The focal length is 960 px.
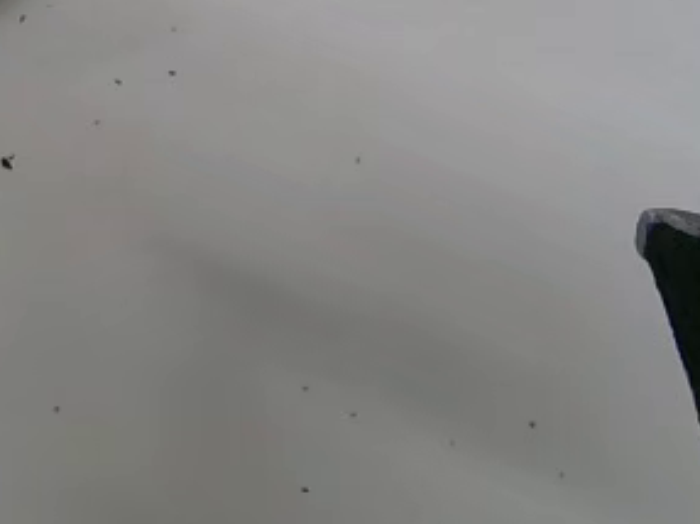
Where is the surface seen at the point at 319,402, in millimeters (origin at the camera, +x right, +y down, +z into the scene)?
(-5, 21, 151)

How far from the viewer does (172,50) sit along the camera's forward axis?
0.638 feet

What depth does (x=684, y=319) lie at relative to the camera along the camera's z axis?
0.323 ft

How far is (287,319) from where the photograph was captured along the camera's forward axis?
16.0 centimetres

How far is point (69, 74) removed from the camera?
0.19 m

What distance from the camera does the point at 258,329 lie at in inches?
6.26

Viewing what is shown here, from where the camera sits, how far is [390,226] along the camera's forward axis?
0.17 meters

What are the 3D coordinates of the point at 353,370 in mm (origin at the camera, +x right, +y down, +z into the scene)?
(0, 17, 154)

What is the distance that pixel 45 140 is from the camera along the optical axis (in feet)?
0.59

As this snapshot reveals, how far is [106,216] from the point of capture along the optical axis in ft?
0.56

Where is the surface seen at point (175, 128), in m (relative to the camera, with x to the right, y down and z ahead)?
(-0.034, -0.026, 0.183)

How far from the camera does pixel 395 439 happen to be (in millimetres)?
145
